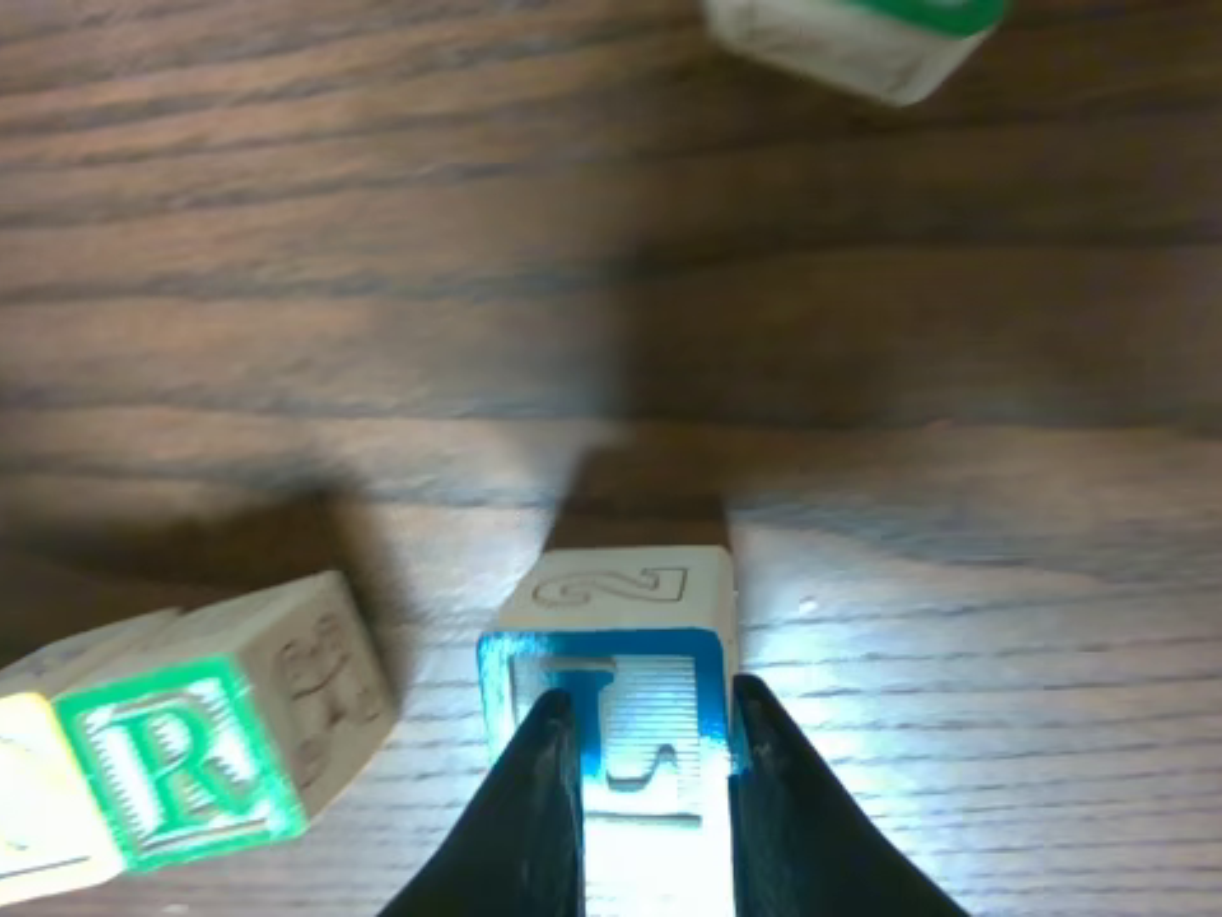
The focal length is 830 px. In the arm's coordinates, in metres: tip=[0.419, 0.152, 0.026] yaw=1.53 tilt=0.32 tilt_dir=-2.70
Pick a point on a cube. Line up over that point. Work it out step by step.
Cube: at (225, 727)
Spot straight below the gripper: (626, 758)
Error right in the image ≈ -0.054 m
Error up in the image ≈ -0.003 m
Image right, in the arm's axes = (cos(yaw), sin(yaw)) = (cos(1.53), sin(1.53)) = (0.041, 0.999)
Image up, in the arm's axes = (-sin(yaw), cos(yaw)) = (-0.999, 0.041)
Move = error right * image right + error up * image up = -0.054 * (0.041, 0.999) + (-0.003) * (-0.999, 0.041) = (0.001, -0.054) m
Goal = tip + move = (0.419, 0.152) + (0.001, -0.054) = (0.420, 0.098) m
Distance to move = sqrt(0.001^2 + (-0.054)^2) = 0.054 m
Already lined up (within 0.02 m)? 0.054 >= 0.02, so no
